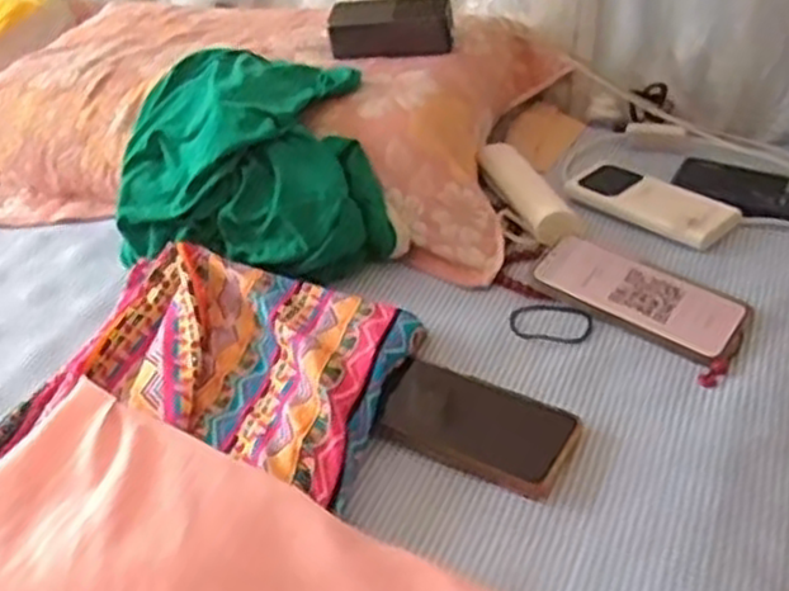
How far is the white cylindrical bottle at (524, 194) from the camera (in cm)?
87.6
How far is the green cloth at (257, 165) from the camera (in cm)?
88.3
